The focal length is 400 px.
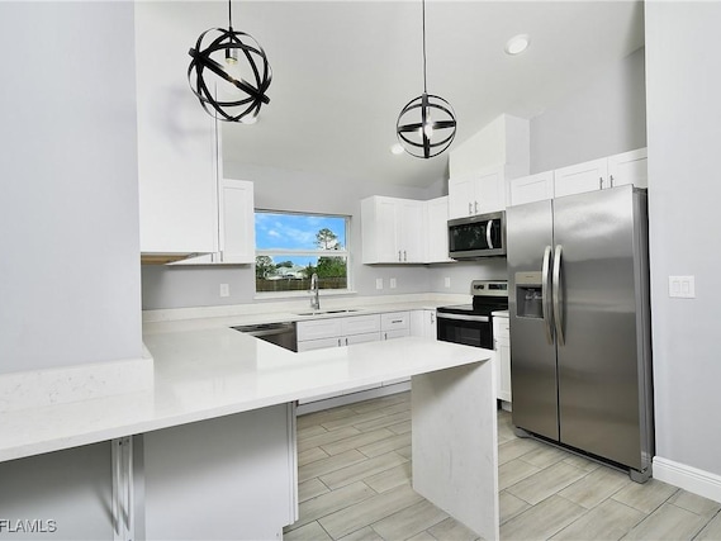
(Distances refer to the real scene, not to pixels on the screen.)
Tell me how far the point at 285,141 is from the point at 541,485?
331 centimetres

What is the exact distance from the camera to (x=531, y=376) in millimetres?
2759

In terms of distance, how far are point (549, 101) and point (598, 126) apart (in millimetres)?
494

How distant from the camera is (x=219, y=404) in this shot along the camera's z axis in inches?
44.0

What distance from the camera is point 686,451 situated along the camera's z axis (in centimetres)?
214

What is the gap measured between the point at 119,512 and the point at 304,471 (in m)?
1.25

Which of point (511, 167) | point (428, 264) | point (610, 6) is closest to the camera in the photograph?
point (610, 6)

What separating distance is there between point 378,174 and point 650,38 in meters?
2.75

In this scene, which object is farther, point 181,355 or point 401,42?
point 401,42

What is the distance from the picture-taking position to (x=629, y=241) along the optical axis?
7.30 ft

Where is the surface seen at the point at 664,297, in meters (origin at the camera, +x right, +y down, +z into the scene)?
(1.76, 0.15, 2.23)

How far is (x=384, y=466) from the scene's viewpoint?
249 cm

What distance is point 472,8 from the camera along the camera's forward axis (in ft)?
8.33

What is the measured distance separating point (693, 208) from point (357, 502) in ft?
7.94

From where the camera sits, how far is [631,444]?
87.0 inches

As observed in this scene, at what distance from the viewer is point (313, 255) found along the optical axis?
173 inches

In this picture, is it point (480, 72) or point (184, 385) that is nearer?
point (184, 385)

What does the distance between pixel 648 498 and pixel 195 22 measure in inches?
145

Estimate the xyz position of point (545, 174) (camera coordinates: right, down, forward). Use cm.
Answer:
(158, -82, 333)

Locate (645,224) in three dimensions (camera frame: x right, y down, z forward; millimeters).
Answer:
(1734, -278, 2350)

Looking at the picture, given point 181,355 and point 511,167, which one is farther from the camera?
point 511,167

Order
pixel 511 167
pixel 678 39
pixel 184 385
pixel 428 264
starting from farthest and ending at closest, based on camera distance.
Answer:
pixel 428 264
pixel 511 167
pixel 678 39
pixel 184 385

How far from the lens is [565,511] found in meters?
1.95
